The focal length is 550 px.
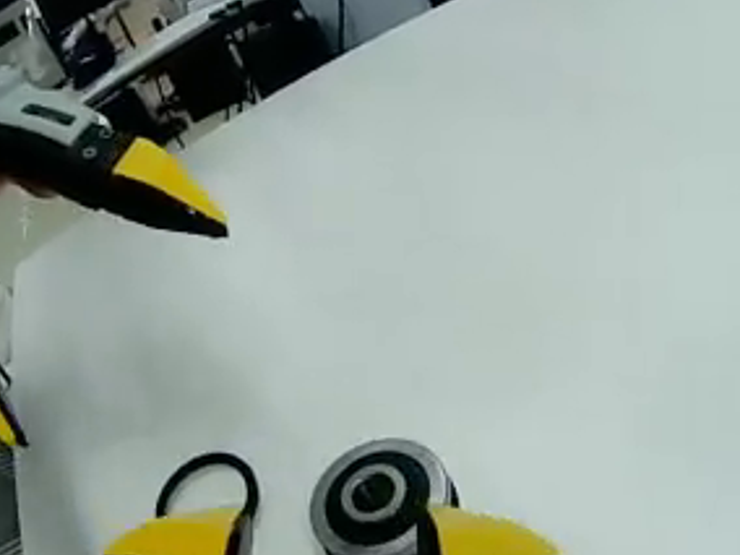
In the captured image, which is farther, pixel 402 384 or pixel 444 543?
pixel 402 384

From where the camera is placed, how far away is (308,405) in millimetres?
214

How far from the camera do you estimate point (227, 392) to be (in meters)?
0.236

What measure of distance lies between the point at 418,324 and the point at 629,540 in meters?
0.125

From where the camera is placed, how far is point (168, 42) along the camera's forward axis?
59.2 cm

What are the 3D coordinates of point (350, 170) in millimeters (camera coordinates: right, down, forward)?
(-13, -72, 368)

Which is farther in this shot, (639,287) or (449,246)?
(449,246)

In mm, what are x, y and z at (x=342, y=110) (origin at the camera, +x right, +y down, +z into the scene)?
(-23, -148, 476)

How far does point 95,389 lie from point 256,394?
0.366 ft

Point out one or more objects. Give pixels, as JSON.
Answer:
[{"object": "loose black rubber ring", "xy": [212, 480]}]

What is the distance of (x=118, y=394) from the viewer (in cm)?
26.1

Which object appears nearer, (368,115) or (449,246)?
(449,246)

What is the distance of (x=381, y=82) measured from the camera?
49.8cm

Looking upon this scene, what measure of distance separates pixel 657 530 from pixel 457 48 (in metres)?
0.485

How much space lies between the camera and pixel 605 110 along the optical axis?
12.23 inches

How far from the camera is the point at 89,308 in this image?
35.3 cm

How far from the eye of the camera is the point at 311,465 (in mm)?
189

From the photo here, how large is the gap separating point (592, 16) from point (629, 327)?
39.9 centimetres
